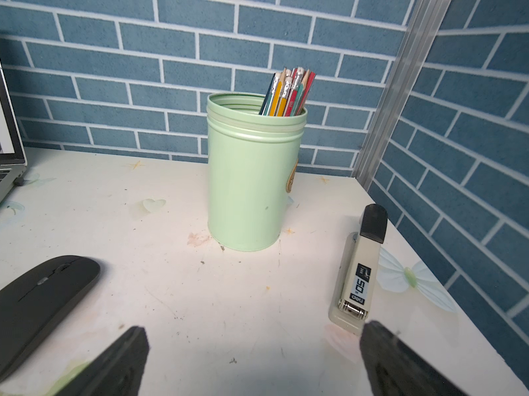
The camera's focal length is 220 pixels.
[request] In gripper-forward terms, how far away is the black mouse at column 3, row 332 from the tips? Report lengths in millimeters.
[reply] Around 54 millimeters
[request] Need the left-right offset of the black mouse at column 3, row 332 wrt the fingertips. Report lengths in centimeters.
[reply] 19.9 centimeters to the left
